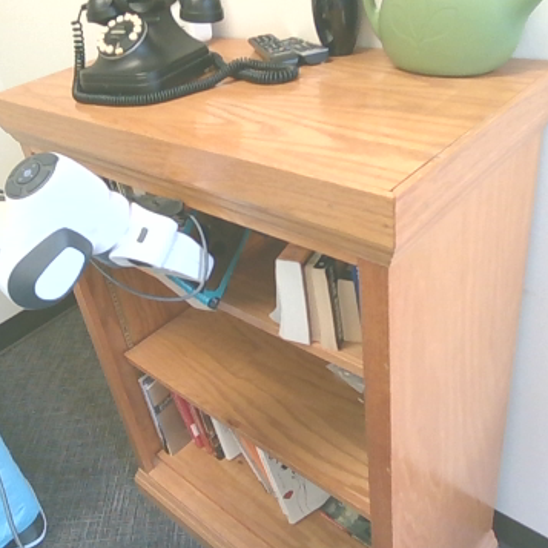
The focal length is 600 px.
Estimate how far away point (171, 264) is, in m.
0.750
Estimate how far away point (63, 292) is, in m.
0.697
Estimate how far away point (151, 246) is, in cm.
73.8
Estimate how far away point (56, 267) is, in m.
0.674
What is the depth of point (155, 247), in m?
0.736
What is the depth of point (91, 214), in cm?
69.1
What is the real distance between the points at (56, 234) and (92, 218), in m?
0.047
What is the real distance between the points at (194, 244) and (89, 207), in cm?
14.5
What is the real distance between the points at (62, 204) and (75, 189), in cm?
2.3
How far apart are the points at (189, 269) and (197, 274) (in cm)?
1.6
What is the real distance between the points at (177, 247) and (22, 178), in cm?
20.2
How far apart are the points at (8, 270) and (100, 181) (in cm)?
14.6
